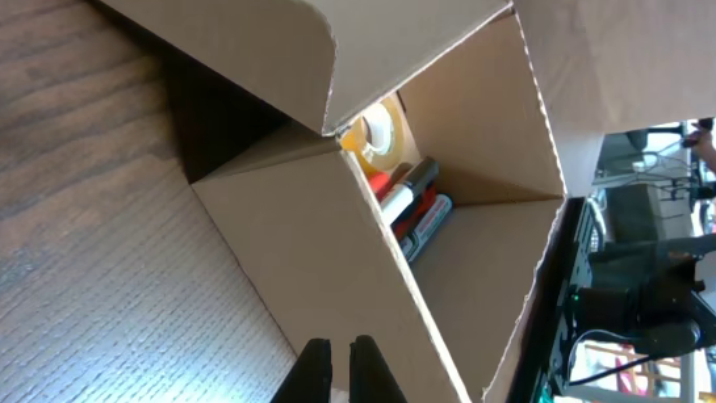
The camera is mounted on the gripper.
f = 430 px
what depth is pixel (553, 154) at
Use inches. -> About 11.5 in.
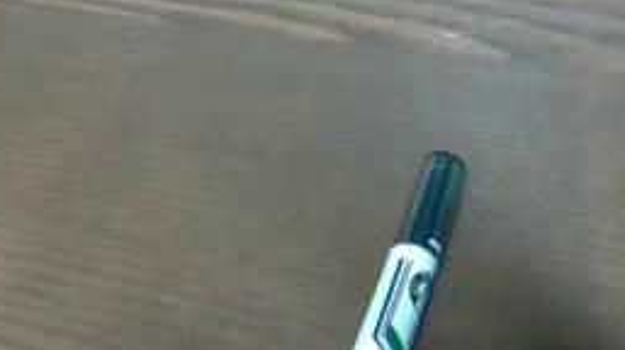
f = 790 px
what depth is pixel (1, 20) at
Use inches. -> About 13.3 in.
